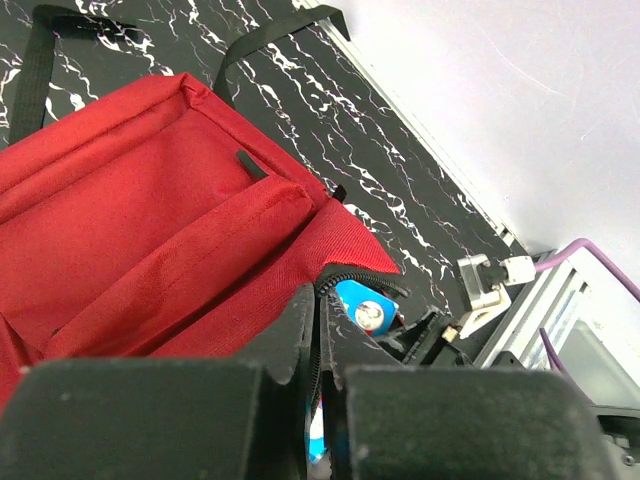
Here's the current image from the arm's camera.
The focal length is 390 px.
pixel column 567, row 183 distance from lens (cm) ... 55.7
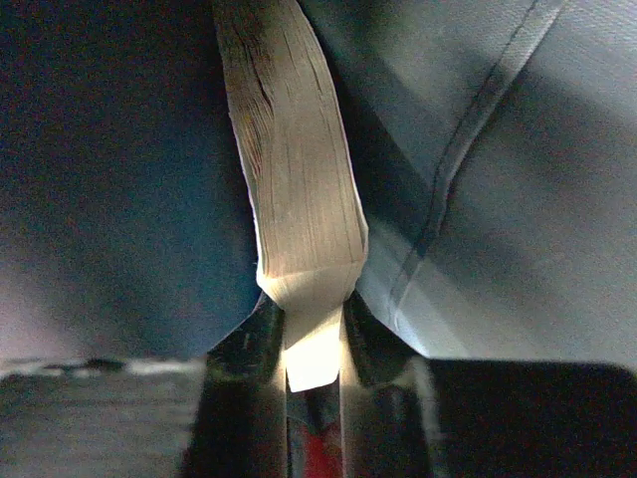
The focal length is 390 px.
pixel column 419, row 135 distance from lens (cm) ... 12.4
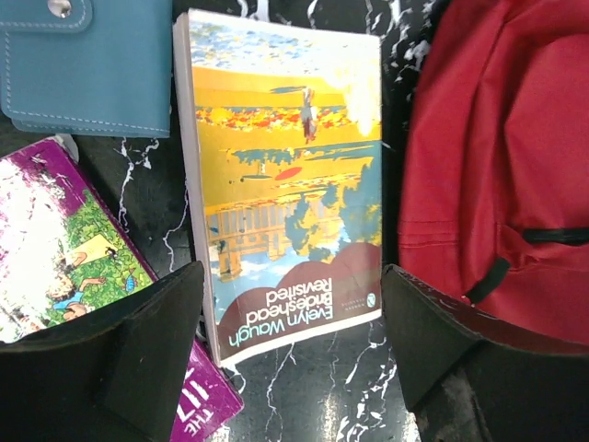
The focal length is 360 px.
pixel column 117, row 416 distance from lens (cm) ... 7.9
